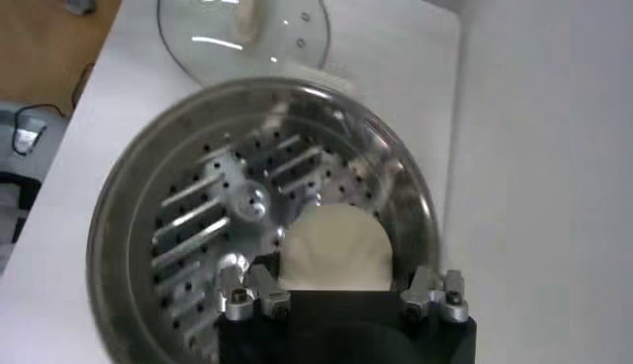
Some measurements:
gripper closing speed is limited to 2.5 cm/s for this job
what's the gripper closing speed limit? 2.5 cm/s
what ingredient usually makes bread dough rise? yeast
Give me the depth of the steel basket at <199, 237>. Approximately 32.7 centimetres.
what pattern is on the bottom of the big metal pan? small round holes and raised ribs
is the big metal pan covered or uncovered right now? it's uncovered.
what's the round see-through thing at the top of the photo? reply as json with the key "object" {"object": "glass lid"}
